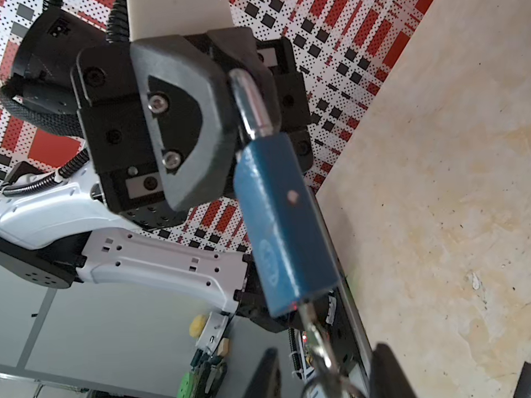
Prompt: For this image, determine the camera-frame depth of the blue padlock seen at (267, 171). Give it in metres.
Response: 0.077 metres

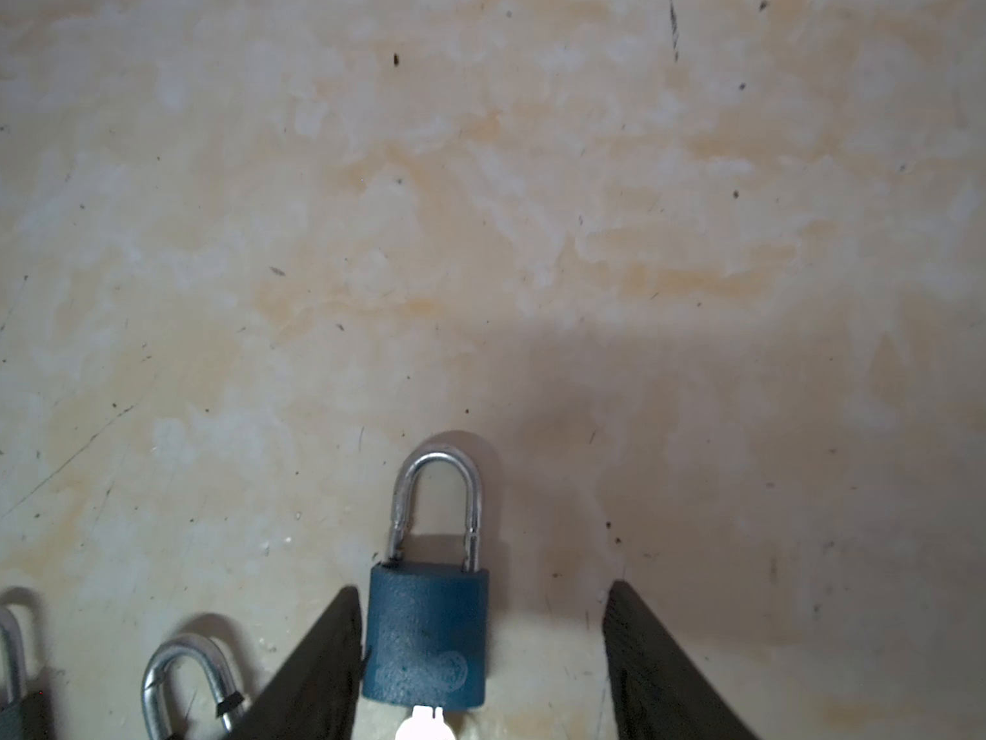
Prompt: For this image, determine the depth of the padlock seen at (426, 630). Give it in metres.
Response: 0.124 metres

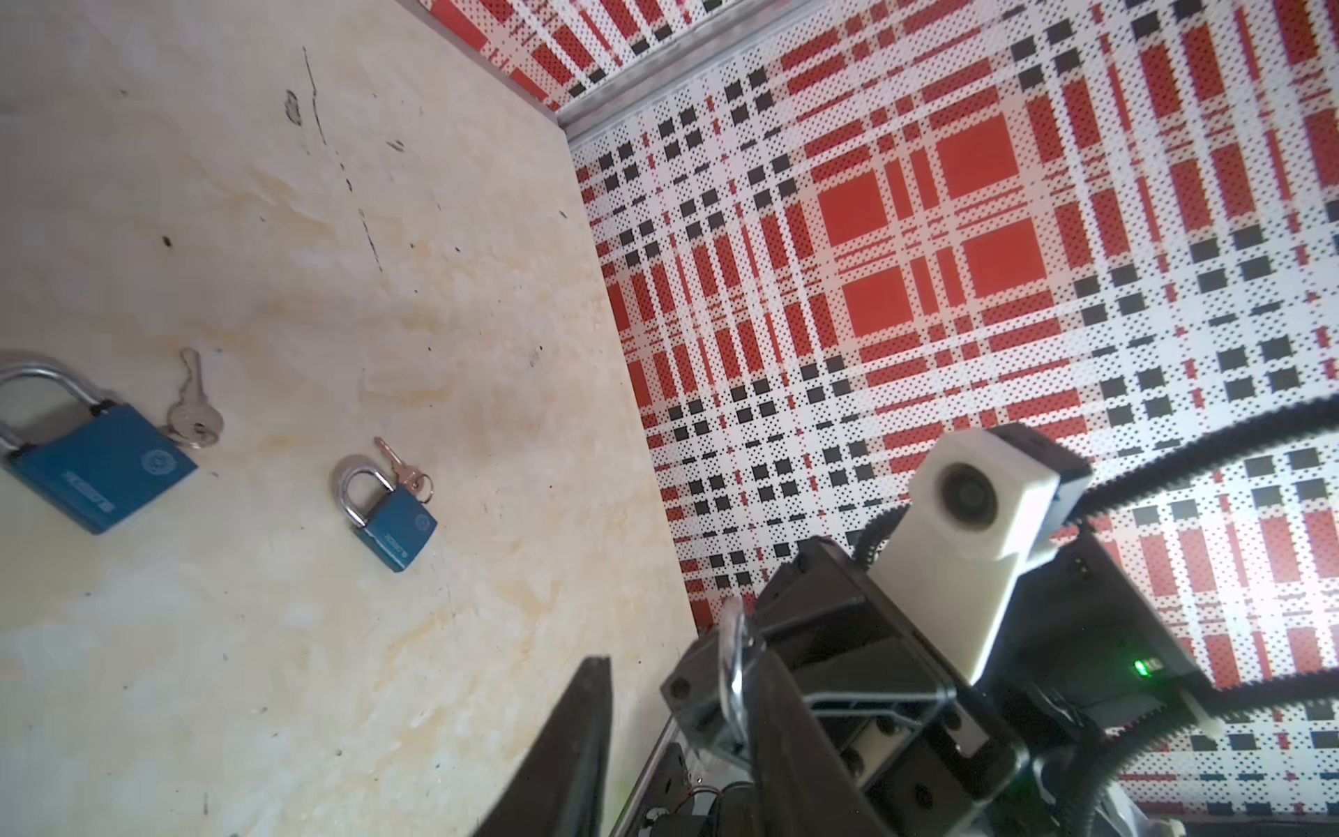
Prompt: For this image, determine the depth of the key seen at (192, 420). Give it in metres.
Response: 0.219 metres

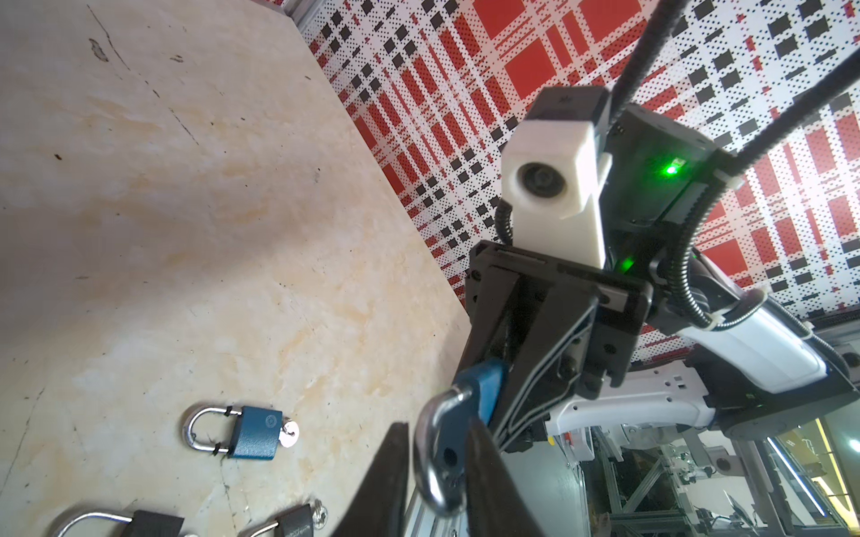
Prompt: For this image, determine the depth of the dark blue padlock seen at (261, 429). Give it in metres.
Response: 0.260 metres

